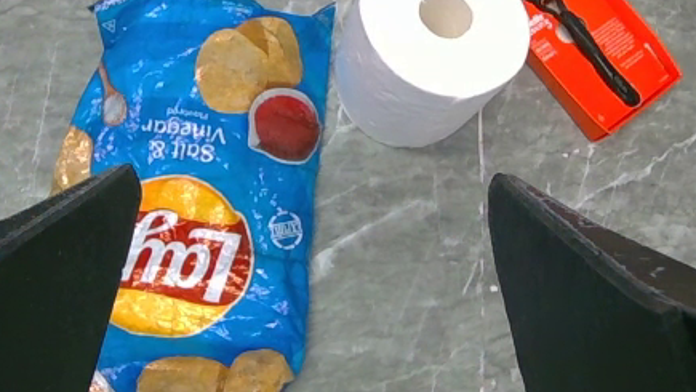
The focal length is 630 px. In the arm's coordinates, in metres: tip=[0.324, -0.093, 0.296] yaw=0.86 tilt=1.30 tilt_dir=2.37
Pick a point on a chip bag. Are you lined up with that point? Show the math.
Chip bag: at (204, 95)
Going straight down, the gripper lands at: (243, 304)
Offset right in the picture ~ -0.036 m
Offset up in the picture ~ 0.129 m
Picture right, in the arm's axes = (cos(yaw), sin(yaw)) = (cos(0.86), sin(0.86)) = (0.652, 0.758)
Picture up, in the arm's axes = (-sin(yaw), cos(yaw)) = (-0.758, 0.652)
Move = offset right * picture right + offset up * picture up = -0.036 * (0.652, 0.758) + 0.129 * (-0.758, 0.652) = (-0.121, 0.057) m
Target = tip + move = (0.324, -0.093) + (-0.121, 0.057) = (0.203, -0.036) m
Length of the move = sqrt((-0.121)**2 + 0.057**2) = 0.134 m
Lined up (within 0.02 m)? 0.134 >= 0.02, so no
